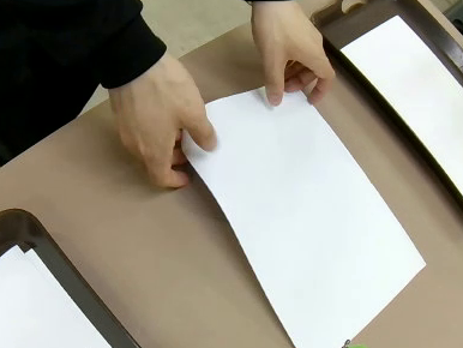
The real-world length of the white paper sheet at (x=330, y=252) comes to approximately 30.3 centimetres.
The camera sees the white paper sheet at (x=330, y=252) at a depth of 46.5 centimetres.
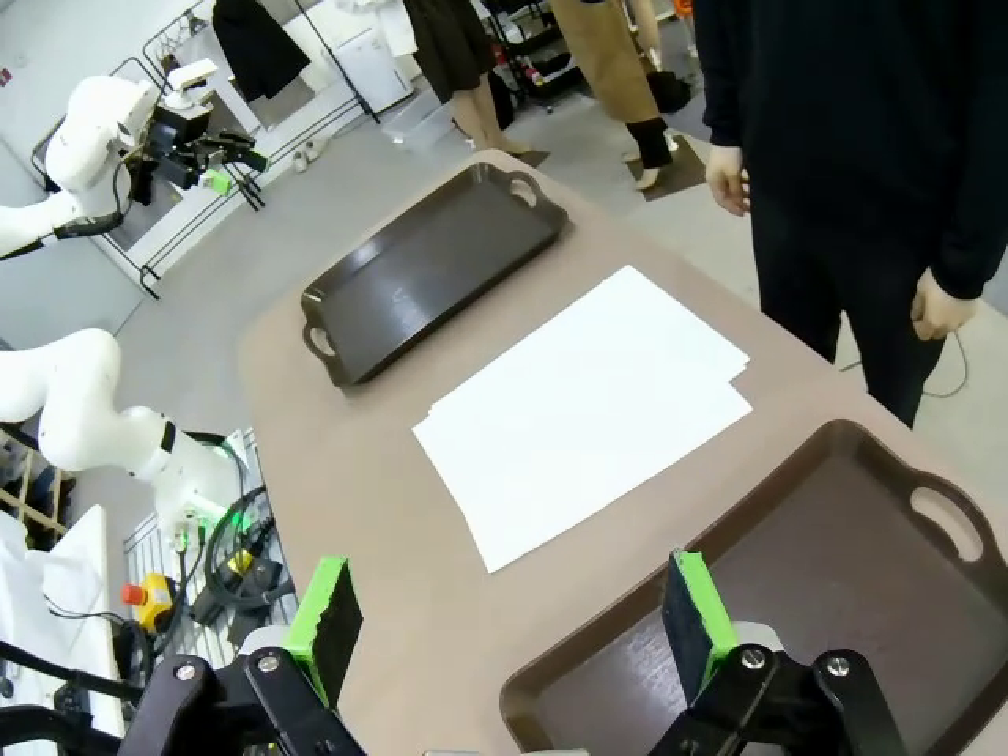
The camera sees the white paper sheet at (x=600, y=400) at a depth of 58.6 centimetres.
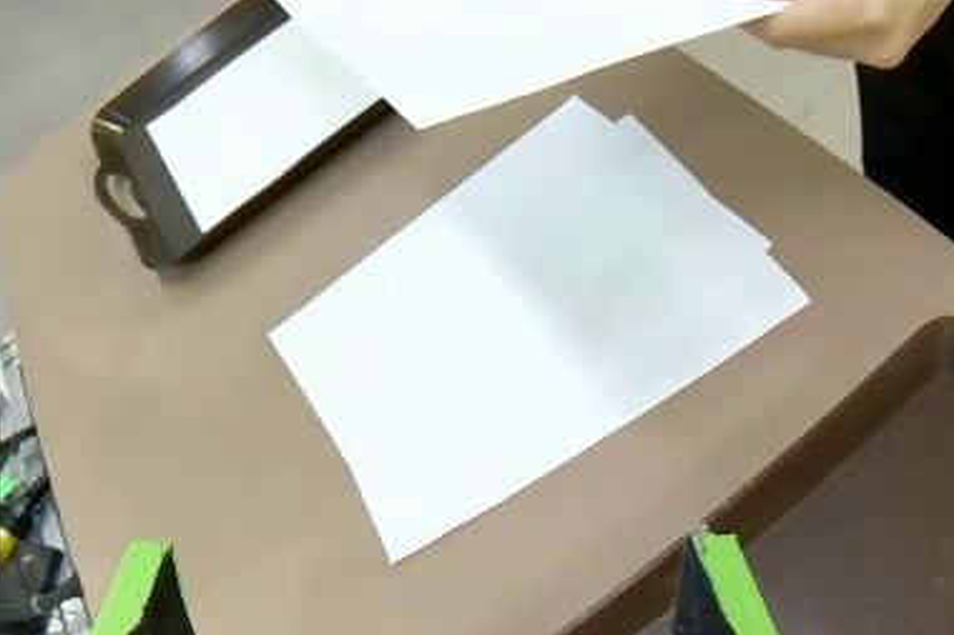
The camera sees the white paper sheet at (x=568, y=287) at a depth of 58.7 centimetres.
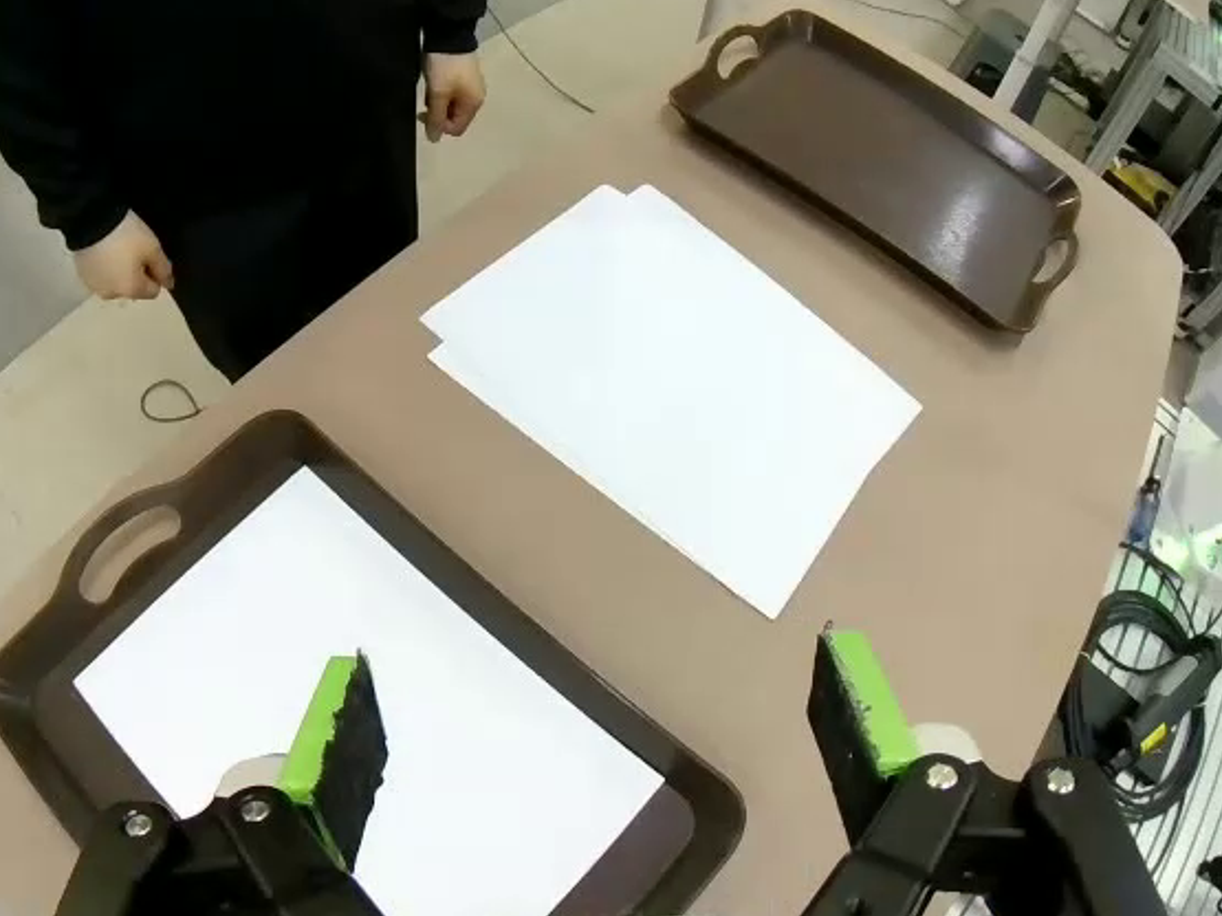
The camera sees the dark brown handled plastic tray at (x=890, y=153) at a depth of 71.7 centimetres.
